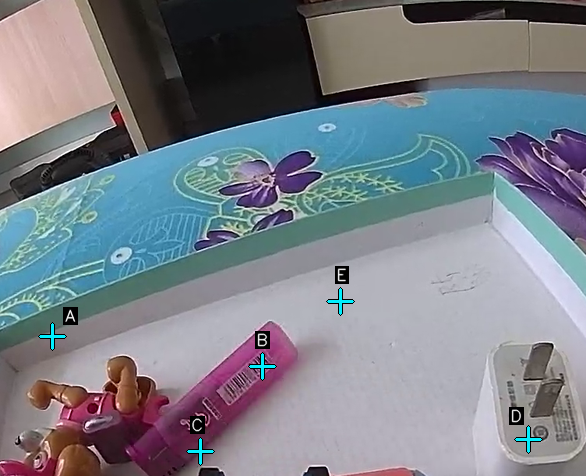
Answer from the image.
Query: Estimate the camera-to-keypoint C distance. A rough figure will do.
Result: 168 millimetres
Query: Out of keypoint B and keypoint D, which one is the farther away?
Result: Keypoint B
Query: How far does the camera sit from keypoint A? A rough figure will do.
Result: 226 millimetres
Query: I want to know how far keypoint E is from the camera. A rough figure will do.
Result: 220 millimetres
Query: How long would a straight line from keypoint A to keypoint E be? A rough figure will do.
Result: 150 millimetres
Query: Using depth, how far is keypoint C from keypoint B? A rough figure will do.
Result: 42 millimetres
